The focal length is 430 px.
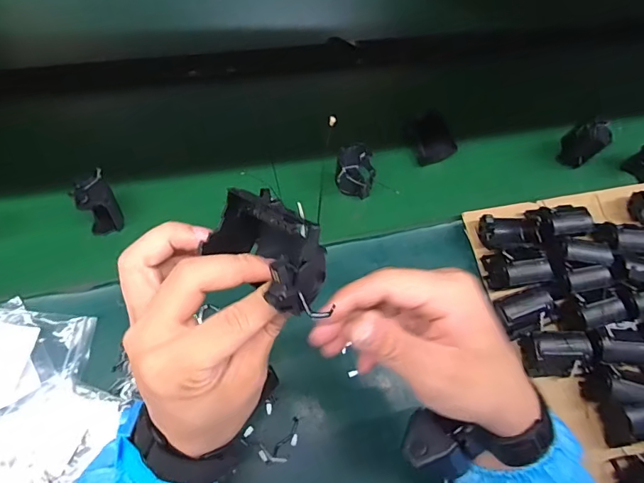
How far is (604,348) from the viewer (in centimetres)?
48.7

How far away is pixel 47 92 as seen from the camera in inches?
25.62

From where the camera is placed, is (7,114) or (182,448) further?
(7,114)

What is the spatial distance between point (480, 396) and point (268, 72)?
641 mm

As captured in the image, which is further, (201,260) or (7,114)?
(7,114)

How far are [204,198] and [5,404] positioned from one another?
0.31 meters

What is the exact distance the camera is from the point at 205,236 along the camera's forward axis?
25.0 cm

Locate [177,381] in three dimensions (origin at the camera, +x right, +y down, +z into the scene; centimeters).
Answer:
(-7.2, 7.0, 21.6)

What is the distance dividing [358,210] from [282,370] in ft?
0.77

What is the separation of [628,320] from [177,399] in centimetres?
52.2

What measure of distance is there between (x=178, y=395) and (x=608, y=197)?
0.62 metres

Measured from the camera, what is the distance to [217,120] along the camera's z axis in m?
0.76

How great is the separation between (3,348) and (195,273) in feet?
1.17

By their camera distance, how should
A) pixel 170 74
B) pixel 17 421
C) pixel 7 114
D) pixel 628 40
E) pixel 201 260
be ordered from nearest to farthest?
pixel 201 260 < pixel 17 421 < pixel 7 114 < pixel 170 74 < pixel 628 40

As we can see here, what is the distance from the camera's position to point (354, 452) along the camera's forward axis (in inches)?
18.30

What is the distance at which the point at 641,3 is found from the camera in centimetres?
99.9

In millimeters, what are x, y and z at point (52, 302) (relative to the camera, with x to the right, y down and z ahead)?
(-306, 69, 489)

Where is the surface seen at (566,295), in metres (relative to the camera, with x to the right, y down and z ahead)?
(0.295, 0.065, 0.521)

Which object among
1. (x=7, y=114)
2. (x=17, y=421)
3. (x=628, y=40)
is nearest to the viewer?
(x=17, y=421)

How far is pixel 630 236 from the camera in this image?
0.53 m

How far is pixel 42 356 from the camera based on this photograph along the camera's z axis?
453mm

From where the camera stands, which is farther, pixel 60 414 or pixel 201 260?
pixel 60 414

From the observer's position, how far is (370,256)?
1.785ft
